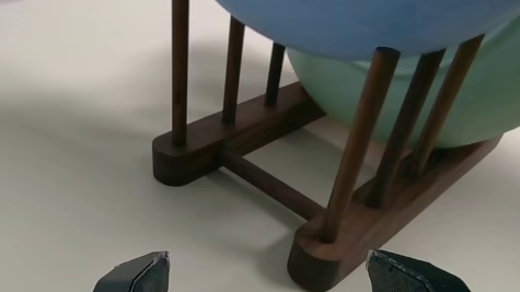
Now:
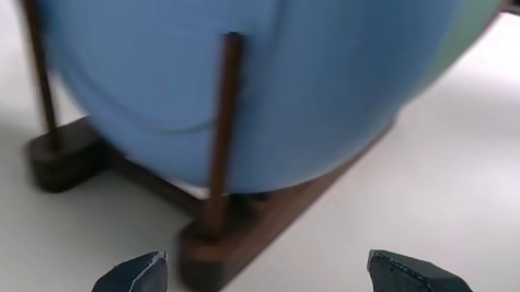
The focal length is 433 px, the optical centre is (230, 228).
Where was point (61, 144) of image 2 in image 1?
[186, 141]
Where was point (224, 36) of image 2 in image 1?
[377, 46]
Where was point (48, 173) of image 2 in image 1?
[168, 168]
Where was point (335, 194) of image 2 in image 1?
[442, 206]
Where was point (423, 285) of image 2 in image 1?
on the gripper
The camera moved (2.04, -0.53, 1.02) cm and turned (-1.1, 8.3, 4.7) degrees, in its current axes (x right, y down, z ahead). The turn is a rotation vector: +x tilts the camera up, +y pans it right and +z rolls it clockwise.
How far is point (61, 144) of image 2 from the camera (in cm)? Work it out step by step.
In image 1: (186, 141)
Lens distortion: small
Corrected for the turn = (186, 141) rotated by (1.1, -8.3, -4.7) degrees = (113, 136)
Shift in x = 113 − 61 = 52 px
Pixels from centre = 113 − 230 = -117 px
Depth = (focal length × move right − pixels from centre × move ahead) ÷ shift = (433 × 2.04 − (-117) × 1.02) ÷ 52 = (883.32 − (-119.34)) ÷ 52 = 1002.66 ÷ 52 = 19.3 cm
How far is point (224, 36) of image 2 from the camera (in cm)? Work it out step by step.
In image 1: (377, 46)
Lens distortion: small
Corrected for the turn = (377, 46) rotated by (1.1, -8.3, -4.7) degrees = (296, 34)
Shift in x = 296 − 224 = 72 px
Pixels from centre = 296 − 230 = 66 px
Depth = (focal length × move right − pixels from centre × move ahead) ÷ shift = (433 × 2.04 − 66 × 1.02) ÷ 72 = (883.32 − 67.32) ÷ 72 = 816 ÷ 72 = 11.3 cm
